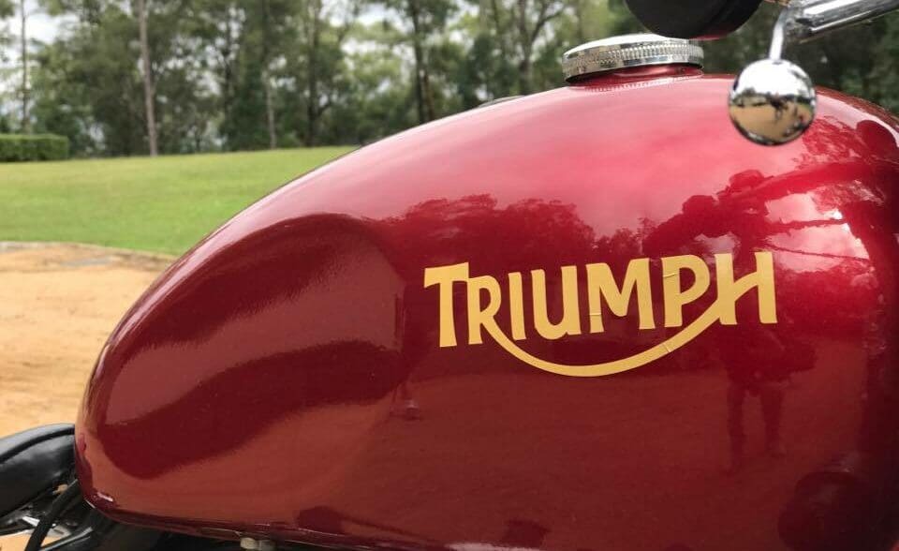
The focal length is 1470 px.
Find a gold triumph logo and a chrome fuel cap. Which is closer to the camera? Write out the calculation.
Gold triumph logo: at (601, 305), depth ≈ 62.0 cm
Chrome fuel cap: at (627, 53), depth ≈ 71.0 cm
Comparison: 62.0 < 71.0
Closer to the camera: gold triumph logo
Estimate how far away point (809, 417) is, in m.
0.605
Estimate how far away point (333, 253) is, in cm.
68.2
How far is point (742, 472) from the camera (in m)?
0.615
